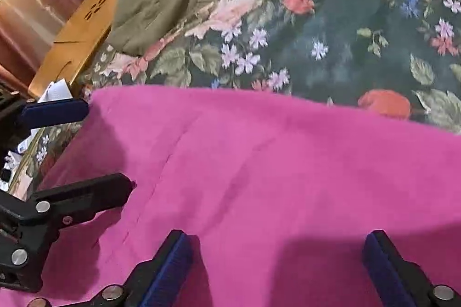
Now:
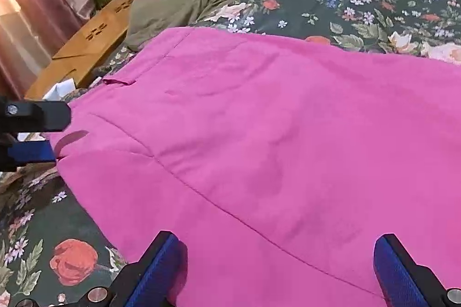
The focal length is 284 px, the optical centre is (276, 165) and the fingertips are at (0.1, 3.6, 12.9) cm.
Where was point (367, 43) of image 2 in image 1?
out of view
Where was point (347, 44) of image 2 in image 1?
[442, 117]
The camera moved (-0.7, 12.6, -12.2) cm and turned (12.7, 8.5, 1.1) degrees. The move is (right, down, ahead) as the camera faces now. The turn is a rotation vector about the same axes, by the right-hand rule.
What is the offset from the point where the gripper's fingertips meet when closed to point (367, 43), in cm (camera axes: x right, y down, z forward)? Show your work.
In image 1: out of view, so can't triangulate
Depth ≈ 25.8 cm
Right of the camera ≈ 9.2 cm
Down from the camera ≈ -12.4 cm
From the fingertips = (right, down, depth) − fingertips = (9.2, -12.4, 25.8) − (0.1, 3.6, 12.9) = (9.1, -16.0, 12.9) cm
If I closed now, would that point be between the fingertips? no
